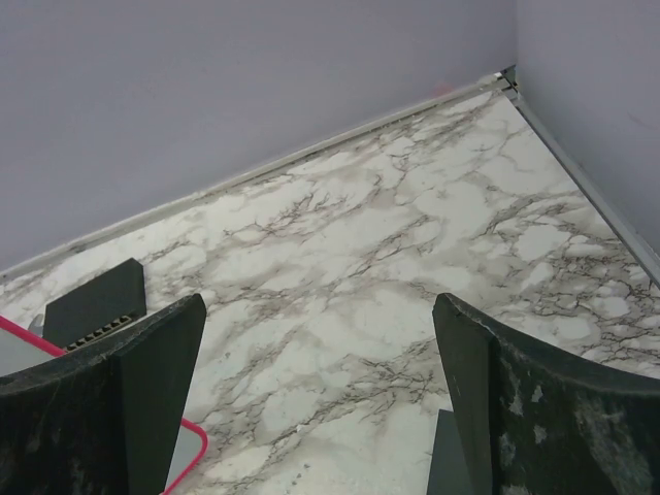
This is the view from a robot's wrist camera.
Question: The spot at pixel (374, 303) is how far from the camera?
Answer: 46.8 cm

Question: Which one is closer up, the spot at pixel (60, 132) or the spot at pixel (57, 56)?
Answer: the spot at pixel (57, 56)

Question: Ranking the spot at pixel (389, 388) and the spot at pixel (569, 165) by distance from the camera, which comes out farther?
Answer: the spot at pixel (569, 165)

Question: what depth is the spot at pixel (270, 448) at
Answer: 41.6 cm

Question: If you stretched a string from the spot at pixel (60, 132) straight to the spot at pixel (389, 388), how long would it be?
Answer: 57.8 cm

